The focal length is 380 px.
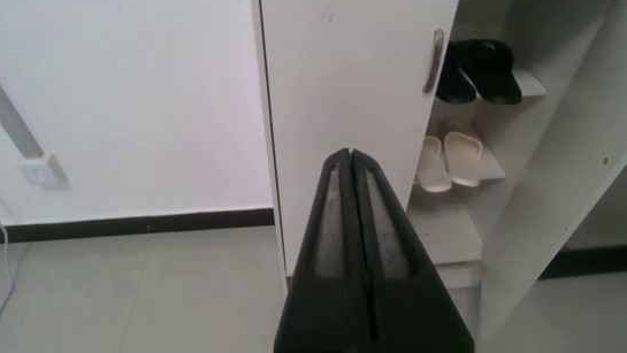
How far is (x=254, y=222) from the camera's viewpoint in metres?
1.256

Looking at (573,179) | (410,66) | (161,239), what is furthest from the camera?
(161,239)

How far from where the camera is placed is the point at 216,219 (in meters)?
1.228

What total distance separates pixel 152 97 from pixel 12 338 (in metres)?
0.771

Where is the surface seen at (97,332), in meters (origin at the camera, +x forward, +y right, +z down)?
(1.040, -0.593, 0.430)

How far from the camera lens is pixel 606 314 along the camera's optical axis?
1070mm

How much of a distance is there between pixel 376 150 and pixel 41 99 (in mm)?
807

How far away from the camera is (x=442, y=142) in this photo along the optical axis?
3.171 feet

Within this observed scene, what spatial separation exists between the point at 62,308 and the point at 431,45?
1.184 metres

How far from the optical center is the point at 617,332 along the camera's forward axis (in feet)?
3.394

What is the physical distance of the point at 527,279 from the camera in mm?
895

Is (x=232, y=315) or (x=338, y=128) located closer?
(x=338, y=128)

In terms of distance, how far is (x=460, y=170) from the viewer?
2.938 ft

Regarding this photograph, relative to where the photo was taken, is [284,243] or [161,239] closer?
[284,243]

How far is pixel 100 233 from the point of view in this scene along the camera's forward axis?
1.227 meters

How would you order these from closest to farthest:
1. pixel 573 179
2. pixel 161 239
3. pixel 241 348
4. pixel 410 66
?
pixel 410 66 < pixel 573 179 < pixel 241 348 < pixel 161 239

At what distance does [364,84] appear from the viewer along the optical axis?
597mm

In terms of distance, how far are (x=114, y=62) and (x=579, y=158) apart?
3.275 ft

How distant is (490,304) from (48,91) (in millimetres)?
1269

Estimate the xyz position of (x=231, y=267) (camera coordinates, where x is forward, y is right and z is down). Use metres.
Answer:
(1.171, -0.252, 0.281)

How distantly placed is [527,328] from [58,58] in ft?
4.507

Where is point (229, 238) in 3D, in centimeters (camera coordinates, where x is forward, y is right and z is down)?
(123.5, -27.3, 20.2)

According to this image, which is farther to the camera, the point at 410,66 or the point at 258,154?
the point at 258,154
